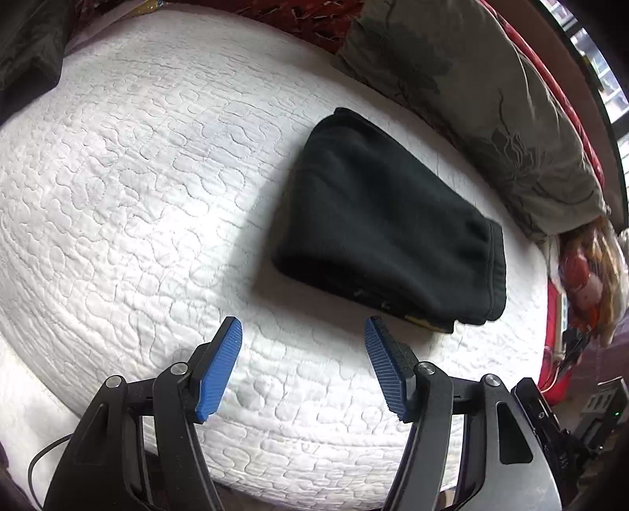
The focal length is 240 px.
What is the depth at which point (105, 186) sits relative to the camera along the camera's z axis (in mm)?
129

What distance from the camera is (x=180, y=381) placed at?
6.5 centimetres

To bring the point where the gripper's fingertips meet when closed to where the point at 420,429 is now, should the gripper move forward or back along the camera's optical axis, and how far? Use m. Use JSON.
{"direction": "back", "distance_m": 0.084}

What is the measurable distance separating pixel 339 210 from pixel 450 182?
24.2 centimetres

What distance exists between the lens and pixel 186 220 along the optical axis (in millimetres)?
148

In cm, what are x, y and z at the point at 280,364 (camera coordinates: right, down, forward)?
(-1.5, 7.0, 14.9)

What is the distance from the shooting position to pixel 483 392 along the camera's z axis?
0.057 meters

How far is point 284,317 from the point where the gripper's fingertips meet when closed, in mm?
29

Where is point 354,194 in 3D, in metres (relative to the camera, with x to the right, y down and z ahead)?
(0.033, -0.041, 0.151)

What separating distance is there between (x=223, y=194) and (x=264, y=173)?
0.124ft

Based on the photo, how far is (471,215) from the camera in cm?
17.3

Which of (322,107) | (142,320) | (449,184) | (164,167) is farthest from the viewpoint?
(449,184)

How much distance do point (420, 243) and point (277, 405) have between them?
149 millimetres

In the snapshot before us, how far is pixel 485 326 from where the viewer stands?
24.2 cm

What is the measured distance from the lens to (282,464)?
0.139 metres

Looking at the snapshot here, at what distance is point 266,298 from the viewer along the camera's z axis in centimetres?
15.5

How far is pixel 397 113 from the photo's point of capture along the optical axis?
0.952 ft

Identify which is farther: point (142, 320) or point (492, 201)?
point (492, 201)

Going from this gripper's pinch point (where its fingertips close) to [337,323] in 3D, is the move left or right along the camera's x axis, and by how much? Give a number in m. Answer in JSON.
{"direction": "right", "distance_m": 0.025}

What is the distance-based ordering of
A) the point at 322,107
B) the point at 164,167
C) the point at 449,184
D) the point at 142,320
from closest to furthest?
the point at 142,320 < the point at 164,167 < the point at 322,107 < the point at 449,184

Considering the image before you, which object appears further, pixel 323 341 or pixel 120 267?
pixel 323 341

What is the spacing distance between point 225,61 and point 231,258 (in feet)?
0.809

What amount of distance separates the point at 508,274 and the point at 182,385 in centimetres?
45.0

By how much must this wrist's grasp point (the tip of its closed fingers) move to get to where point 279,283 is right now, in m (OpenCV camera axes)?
(-0.015, -0.018, 0.030)

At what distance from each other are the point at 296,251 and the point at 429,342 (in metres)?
0.166

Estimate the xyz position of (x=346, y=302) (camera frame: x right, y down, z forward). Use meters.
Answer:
(0.032, 0.033, 0.175)
